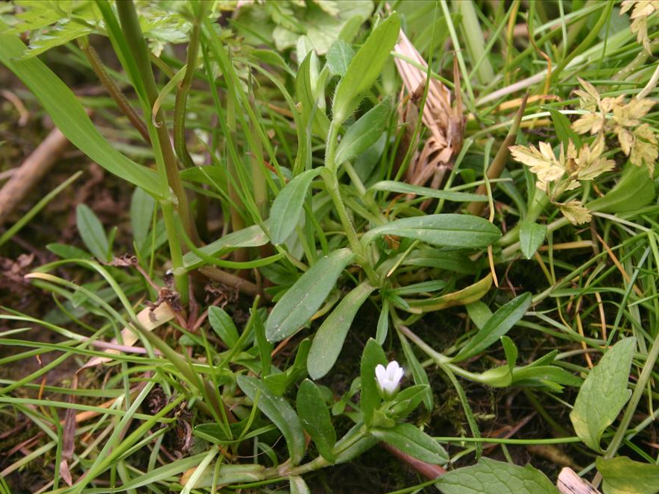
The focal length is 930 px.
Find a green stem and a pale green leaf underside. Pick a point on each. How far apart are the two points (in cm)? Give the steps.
Green stem: at (176, 252), depth ≈ 21.2 cm
Pale green leaf underside: at (603, 393), depth ≈ 19.5 cm
Gap in the image plane ≈ 9.6 cm
Depth gap = 21.2 − 19.5 = 1.7 cm
Total distance = √(gap in the image plane² + depth gap²) = √(9.6² + 1.7²) = 9.7 cm
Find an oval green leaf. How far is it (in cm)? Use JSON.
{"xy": [335, 331], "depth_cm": 20.0}
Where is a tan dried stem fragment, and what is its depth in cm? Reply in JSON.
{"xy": [431, 118], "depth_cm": 23.2}
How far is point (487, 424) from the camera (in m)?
0.217
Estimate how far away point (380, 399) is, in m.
0.192
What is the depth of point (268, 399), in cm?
20.1
